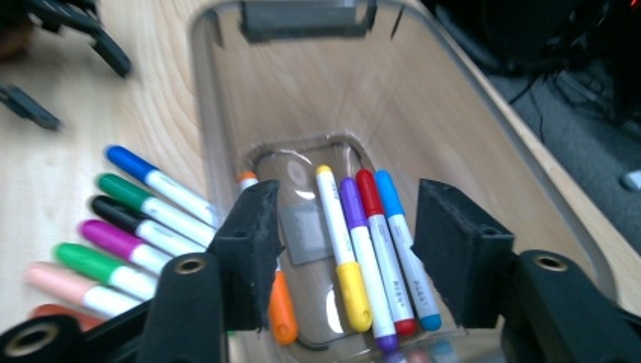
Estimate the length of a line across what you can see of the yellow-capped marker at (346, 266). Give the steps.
Real span ≈ 13.1 cm
Edges: (320, 167), (364, 331)
Span in pixels = sqrt((364 - 320)^2 + (331 - 167)^2) = 170 px
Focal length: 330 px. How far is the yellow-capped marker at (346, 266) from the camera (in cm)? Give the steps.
Depth = focal length * real span / span in pixels = 330 * 13.1 / 170 = 25.4 cm
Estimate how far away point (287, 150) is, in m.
0.309
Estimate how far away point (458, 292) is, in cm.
7.7
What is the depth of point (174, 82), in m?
0.333
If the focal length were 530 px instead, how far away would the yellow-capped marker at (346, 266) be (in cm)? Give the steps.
Depth = focal length * real span / span in pixels = 530 * 13.1 / 170 = 40.8 cm
